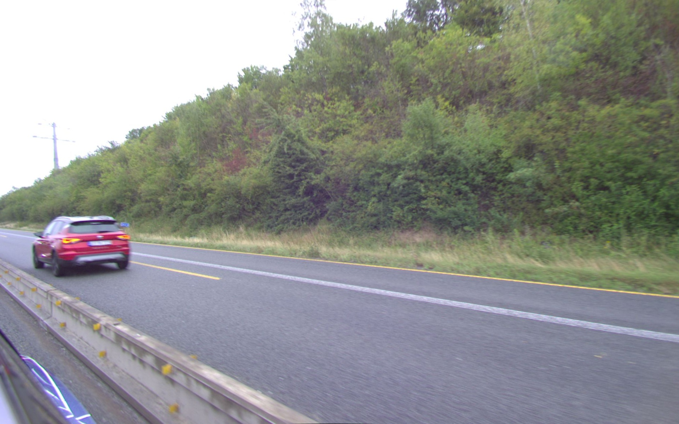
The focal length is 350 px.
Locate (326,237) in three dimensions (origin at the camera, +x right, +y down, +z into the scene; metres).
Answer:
(-0.36, 1.14, 15.68)

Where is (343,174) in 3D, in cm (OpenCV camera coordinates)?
(42, -161, 1609)

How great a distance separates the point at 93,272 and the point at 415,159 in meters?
10.0

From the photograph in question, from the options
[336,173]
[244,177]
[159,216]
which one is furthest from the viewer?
[159,216]

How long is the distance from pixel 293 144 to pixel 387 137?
4.74 m

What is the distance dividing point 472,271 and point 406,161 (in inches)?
246

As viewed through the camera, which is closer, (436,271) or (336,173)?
(436,271)

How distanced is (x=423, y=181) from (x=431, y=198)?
2.88 feet

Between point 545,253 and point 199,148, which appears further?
point 199,148

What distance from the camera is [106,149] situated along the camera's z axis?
190ft

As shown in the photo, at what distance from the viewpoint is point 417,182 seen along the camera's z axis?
541 inches

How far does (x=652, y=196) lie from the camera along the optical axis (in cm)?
909

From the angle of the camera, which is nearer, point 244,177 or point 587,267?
point 587,267

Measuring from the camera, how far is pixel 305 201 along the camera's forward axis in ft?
56.8

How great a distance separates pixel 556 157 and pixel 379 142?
7.23 metres

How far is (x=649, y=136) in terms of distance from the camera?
30.7 feet

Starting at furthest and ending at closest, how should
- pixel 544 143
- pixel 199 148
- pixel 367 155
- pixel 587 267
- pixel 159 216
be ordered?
pixel 199 148 → pixel 159 216 → pixel 367 155 → pixel 544 143 → pixel 587 267

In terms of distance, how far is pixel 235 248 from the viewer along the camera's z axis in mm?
15615

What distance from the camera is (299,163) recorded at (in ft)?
57.9

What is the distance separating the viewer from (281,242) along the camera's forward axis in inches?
665

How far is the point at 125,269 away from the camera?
7.36 meters

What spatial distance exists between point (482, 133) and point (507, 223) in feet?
10.4

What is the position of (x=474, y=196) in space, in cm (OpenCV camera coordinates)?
(510, -51, 1287)
